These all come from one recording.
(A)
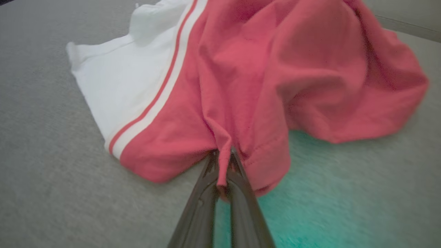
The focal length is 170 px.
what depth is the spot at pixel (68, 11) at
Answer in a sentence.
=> It's about 9.7 in away.
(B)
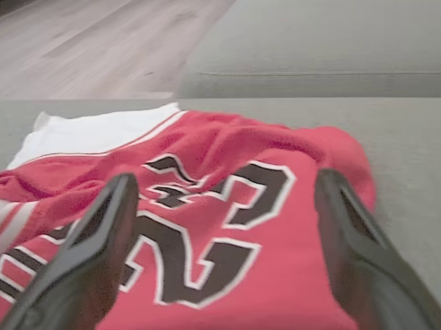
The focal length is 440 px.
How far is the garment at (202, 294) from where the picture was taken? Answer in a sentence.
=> The camera is 7.3 in from the garment at (202, 294).
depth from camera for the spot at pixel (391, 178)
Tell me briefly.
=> Approximately 11.0 in.
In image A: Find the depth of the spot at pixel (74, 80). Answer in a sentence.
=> Its depth is about 6.2 in.
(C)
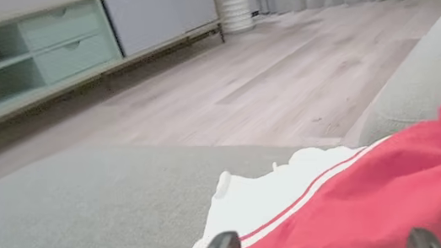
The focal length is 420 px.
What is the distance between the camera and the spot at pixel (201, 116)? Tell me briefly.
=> Roughly 71.2 in from the viewpoint.
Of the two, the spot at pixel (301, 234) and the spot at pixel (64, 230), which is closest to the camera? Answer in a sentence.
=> The spot at pixel (301, 234) is nearer.
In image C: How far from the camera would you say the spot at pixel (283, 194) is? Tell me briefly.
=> Close to 12.5 in.
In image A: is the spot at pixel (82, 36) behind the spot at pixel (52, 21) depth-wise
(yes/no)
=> No
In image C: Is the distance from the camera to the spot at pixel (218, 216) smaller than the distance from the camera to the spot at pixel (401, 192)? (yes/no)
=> No
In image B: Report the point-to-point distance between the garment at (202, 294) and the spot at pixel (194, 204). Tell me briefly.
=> About 2.0 in.
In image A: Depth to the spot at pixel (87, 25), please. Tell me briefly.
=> Looks like 8.4 in.
